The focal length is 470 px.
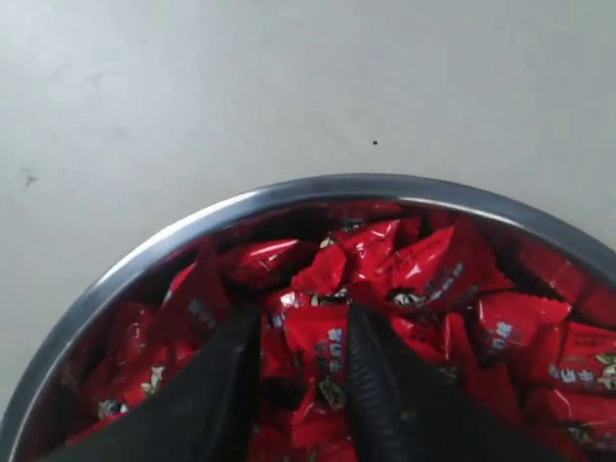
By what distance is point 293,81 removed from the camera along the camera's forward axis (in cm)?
18.5

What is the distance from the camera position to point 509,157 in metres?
0.174

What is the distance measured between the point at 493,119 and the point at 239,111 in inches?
3.77

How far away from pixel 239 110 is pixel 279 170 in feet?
0.095

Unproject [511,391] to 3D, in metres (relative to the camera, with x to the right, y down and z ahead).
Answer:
(0.067, 0.059, 0.156)

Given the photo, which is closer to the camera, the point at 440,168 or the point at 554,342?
the point at 554,342

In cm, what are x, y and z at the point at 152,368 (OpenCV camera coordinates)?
(-4.9, 5.0, 15.2)

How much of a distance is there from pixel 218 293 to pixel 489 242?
8.7 centimetres

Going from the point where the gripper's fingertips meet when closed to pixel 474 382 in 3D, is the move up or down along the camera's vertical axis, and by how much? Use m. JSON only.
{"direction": "down", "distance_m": 0.022}

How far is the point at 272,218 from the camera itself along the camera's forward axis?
0.149 m

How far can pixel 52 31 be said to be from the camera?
0.197 m

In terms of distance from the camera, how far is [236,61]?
0.188 metres

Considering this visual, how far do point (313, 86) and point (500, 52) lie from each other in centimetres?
7.0

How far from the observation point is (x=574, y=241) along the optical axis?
5.31 inches

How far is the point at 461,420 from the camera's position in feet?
0.229

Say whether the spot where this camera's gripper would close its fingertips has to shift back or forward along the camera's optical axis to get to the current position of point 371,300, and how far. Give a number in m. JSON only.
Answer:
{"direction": "forward", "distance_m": 0.031}

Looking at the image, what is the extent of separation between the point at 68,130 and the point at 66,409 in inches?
4.15

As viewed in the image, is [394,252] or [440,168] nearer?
[394,252]

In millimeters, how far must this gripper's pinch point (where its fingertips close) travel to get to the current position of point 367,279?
33

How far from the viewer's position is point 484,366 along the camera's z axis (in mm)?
159

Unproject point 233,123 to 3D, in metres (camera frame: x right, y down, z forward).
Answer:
(-0.029, -0.034, 0.186)

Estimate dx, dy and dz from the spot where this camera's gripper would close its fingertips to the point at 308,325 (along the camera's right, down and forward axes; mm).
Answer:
(1, 5, 32)

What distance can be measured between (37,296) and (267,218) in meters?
0.109

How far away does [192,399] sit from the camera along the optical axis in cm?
7.4
